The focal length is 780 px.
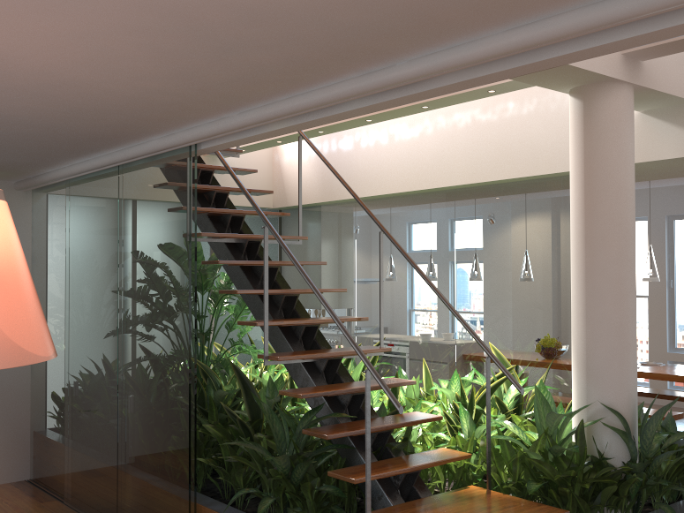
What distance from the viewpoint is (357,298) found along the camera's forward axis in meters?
6.92

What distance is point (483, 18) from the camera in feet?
7.55

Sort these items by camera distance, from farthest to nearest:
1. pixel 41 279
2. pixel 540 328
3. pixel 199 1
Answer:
pixel 41 279, pixel 540 328, pixel 199 1

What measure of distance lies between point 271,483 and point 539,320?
2.41m

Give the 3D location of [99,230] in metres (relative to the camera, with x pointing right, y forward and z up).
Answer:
(-1.57, 5.12, 0.17)

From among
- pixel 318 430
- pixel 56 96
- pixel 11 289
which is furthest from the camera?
pixel 318 430

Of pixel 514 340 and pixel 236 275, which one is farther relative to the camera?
pixel 514 340

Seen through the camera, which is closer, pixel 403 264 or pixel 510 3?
pixel 510 3

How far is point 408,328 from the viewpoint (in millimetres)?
6415

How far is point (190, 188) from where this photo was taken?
13.7 feet

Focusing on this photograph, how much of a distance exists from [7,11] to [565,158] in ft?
12.1

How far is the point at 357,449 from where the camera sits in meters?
3.84

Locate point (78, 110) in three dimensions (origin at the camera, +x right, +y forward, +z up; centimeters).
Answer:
(-120, 360, 66)

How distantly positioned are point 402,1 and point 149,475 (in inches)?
130

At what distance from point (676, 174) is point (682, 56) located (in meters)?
1.10

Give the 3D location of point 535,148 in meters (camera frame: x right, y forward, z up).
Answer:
(1.31, 5.26, 0.73)

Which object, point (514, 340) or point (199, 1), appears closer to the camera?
point (199, 1)

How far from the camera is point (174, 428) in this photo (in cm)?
426

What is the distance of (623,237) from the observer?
395 centimetres

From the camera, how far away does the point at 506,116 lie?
5.46 m

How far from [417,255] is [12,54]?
13.4 ft

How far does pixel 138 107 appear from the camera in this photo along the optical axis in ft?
11.6

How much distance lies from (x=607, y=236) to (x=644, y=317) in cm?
641
